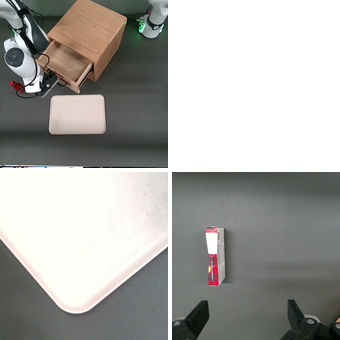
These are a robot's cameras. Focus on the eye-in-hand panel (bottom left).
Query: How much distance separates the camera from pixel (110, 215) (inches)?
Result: 15.2 in
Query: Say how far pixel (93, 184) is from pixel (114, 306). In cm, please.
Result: 17.5 cm
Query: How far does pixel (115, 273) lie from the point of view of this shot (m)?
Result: 0.392 m
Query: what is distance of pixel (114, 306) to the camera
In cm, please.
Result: 39.5 cm
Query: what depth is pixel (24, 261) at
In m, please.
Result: 0.383 m
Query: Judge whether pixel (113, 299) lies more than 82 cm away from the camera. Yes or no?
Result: no
